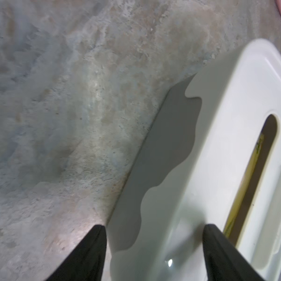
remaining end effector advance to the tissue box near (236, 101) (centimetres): 4
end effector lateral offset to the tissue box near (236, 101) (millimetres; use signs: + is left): -54
